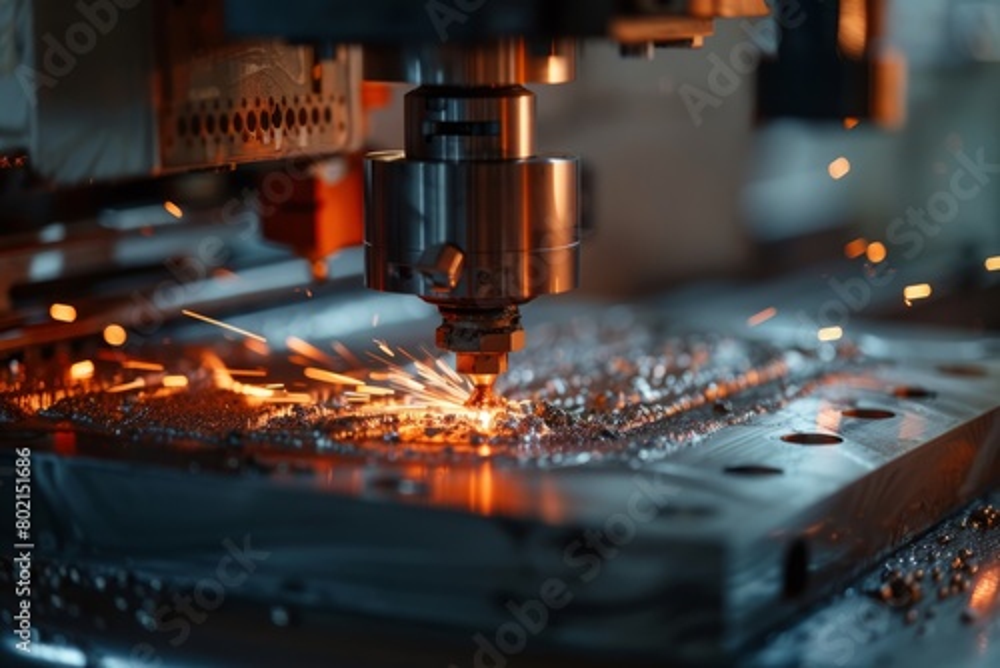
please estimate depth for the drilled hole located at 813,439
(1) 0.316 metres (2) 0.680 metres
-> (2)
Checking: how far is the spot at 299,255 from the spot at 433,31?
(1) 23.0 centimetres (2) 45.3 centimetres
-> (1)
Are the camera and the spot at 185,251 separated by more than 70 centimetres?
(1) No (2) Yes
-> (2)
